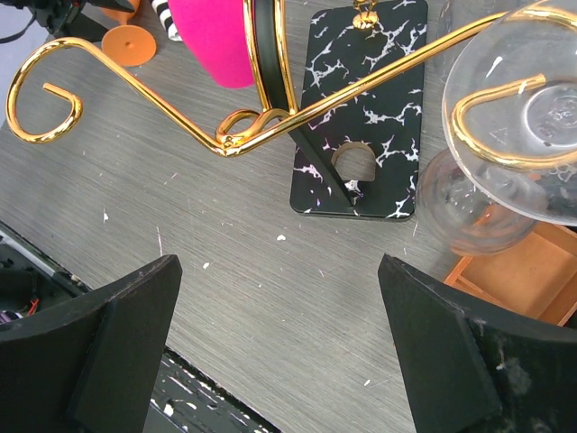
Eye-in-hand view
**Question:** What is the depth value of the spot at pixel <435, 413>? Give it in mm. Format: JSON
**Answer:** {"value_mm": 96}

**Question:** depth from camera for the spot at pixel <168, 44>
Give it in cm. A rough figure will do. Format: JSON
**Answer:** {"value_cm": 54}

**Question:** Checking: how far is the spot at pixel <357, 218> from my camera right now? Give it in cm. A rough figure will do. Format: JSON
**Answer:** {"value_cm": 40}

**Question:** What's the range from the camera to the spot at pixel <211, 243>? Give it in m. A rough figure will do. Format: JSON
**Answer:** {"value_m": 0.46}

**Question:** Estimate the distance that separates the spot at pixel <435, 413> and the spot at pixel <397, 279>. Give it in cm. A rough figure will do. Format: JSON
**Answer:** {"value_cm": 4}

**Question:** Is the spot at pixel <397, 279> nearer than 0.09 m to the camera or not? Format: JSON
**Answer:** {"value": false}

